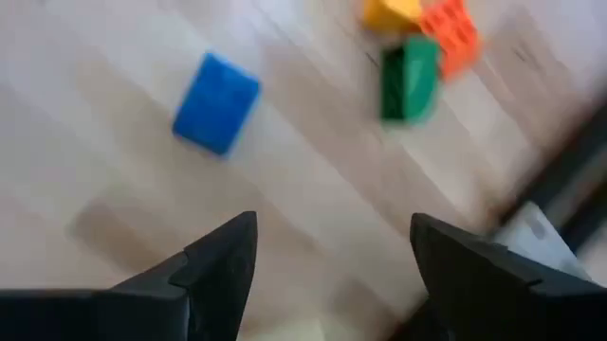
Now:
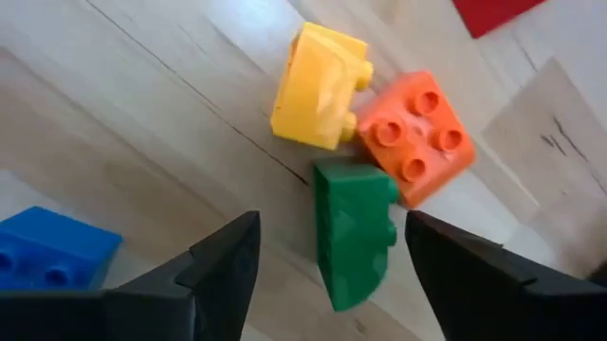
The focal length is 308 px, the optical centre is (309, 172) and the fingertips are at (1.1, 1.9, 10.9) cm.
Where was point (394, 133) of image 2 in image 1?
[439, 22]
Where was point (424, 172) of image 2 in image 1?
[455, 50]
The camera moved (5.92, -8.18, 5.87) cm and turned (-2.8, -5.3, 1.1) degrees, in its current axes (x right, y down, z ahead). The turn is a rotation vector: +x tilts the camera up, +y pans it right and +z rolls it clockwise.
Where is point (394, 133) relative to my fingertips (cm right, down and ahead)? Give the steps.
In image 1: (439, 22)
Lens distortion: small
Corrected for the turn = (439, 22) rotated by (2.8, 5.3, -1.1) degrees = (475, -7)
Shift in y = -7 − 133 = -140 px
Pixels from centre = -7 − 172 = -179 px
Depth = (focal length × move down − pixels from centre × move ahead) / shift = (308 × (-8.18) − (-179) × 5.87) / (-140) = (-2519.44 − (-1050.73)) / (-140) = -1468.71 / (-140) = 10.5 cm
Right of the camera = (x − centre x) × depth / focal length = (394 − 309) × 10.5 / 308 = 2.9 cm
Down from the camera = (y − centre y) × depth / focal length = (133 − 172) × 10.5 / 308 = -1.3 cm
From the fingertips = (right, down, depth) − fingertips = (2.9, -1.3, 10.5) − (1.1, 1.9, 10.9) = (1.8, -3.2, -0.4) cm
Between the fingers? no
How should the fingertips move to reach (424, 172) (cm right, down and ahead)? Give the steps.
In image 1: (455, 50)
Lens distortion: small
Corrected for the turn = (455, 50) rotated by (2.8, 5.3, -1.1) degrees = (493, 22)
Shift in y = 22 − 172 = -150 px
Pixels from centre = 22 − 172 = -150 px
Depth = (focal length × move down − pixels from centre × move ahead) / shift = (308 × (-8.18) − (-150) × 5.87) / (-150) = (-2519.44 − (-880.5)) / (-150) = -1638.94 / (-150) = 10.9 cm
Right of the camera = (x − centre x) × depth / focal length = (424 − 309) × 10.9 / 308 = 4.1 cm
Down from the camera = (y − centre y) × depth / focal length = (172 − 172) × 10.9 / 308 = 0.0 cm
From the fingertips = (right, down, depth) − fingertips = (4.1, 0.0, 10.9) − (1.1, 1.9, 10.9) = (3.0, -1.9, 0.0) cm
Between the fingers? maybe
